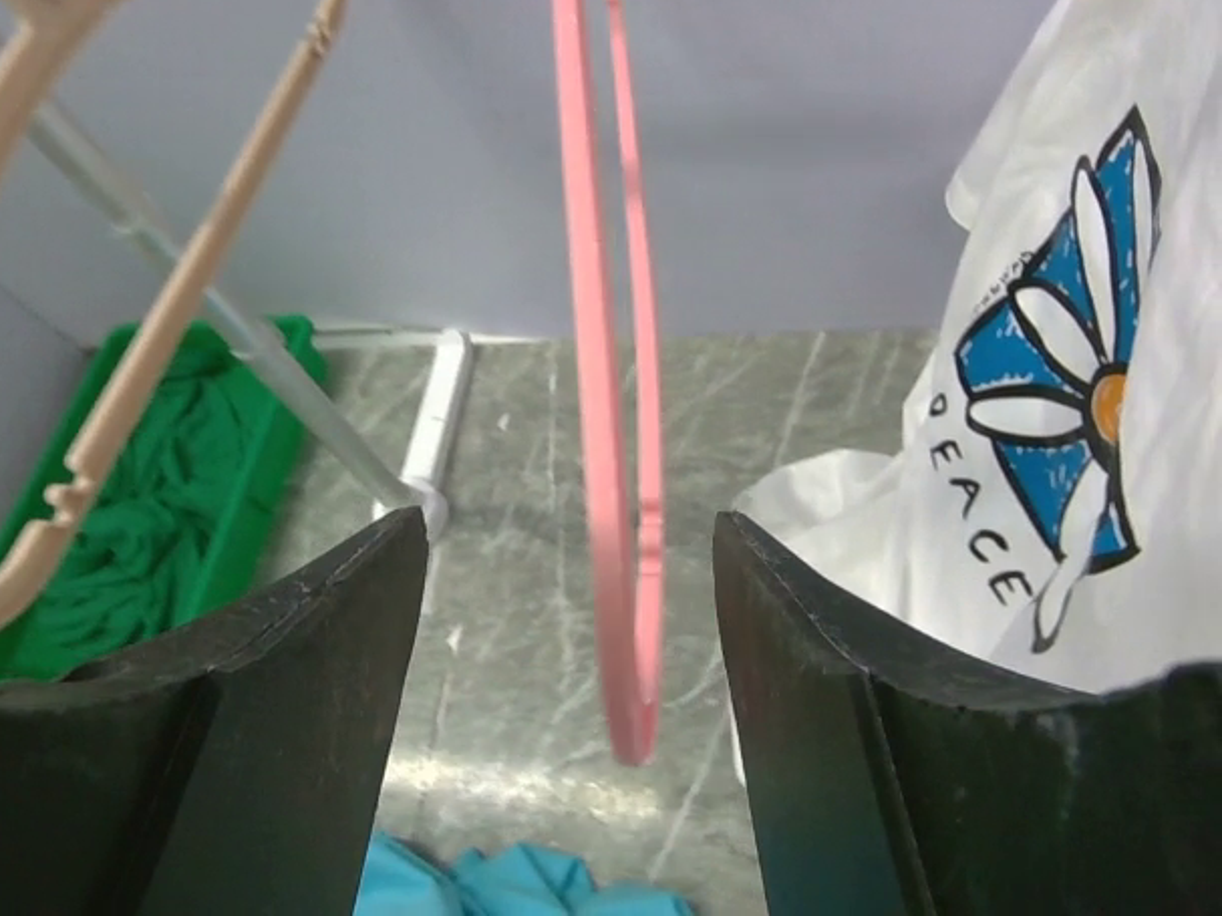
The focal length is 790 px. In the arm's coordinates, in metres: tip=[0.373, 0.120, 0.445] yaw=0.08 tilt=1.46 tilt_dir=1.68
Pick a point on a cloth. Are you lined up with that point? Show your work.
Cloth: at (530, 880)
Where the gripper would land if lowered vertically: (586, 558)
Gap right in the picture ≈ -0.142 m
Gap up in the picture ≈ -0.035 m
Picture right, in the arm's axes = (cos(yaw), sin(yaw)) = (cos(0.08), sin(0.08)) = (0.997, 0.080)
Picture up, in the arm's axes = (-sin(yaw), cos(yaw)) = (-0.080, 0.997)
Move = gap right × picture right + gap up × picture up = -0.142 × (0.997, 0.080) + (-0.035) × (-0.080, 0.997) = (-0.139, -0.046) m
Goal = tip + move = (0.373, 0.120) + (-0.139, -0.046) = (0.234, 0.074) m
Length of the move = √((-0.139)² + (-0.046)²) = 0.146 m
Lined up (within 0.02 m)? 0.146 ≥ 0.02, so no
